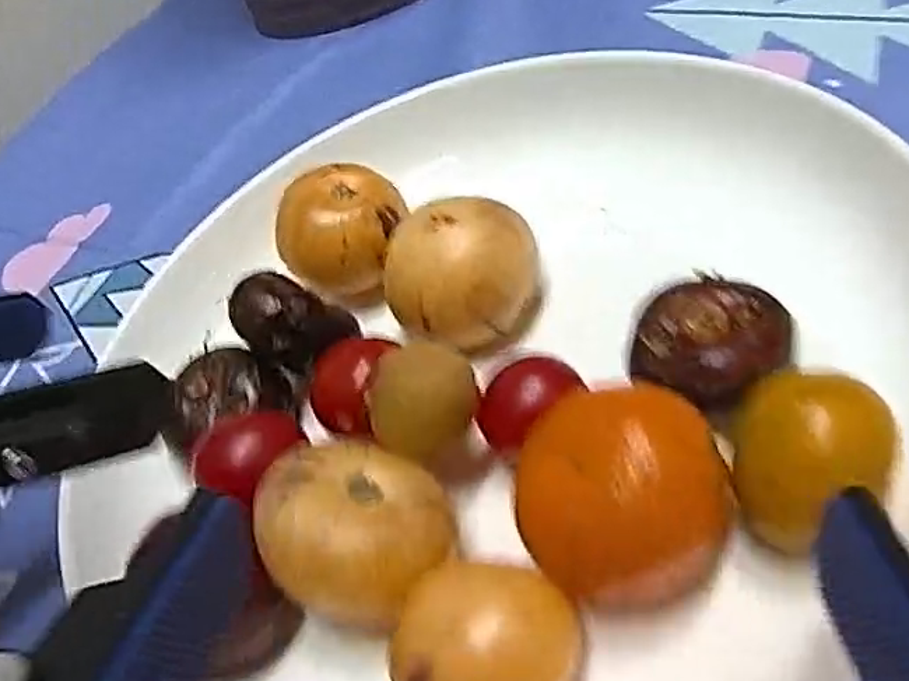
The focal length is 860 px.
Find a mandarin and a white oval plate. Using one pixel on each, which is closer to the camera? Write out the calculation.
Mandarin: at (623, 495), depth ≈ 16.2 cm
White oval plate: at (646, 168), depth ≈ 28.3 cm
Comparison: 16.2 < 28.3
Answer: mandarin
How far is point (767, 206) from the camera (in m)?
0.26
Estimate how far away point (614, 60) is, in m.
0.29
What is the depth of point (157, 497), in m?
0.23
